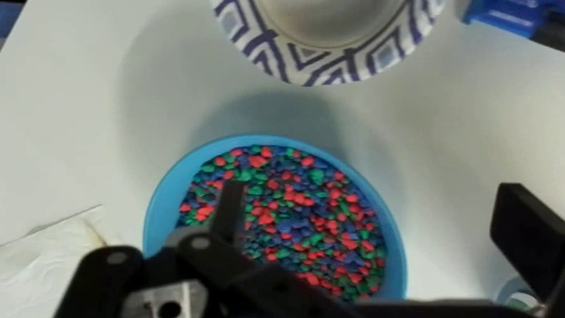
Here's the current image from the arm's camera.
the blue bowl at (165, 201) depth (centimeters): 32.2
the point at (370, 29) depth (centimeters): 30.7
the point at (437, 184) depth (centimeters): 33.0
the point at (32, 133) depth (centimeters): 39.3
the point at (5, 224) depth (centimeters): 42.5
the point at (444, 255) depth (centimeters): 34.2
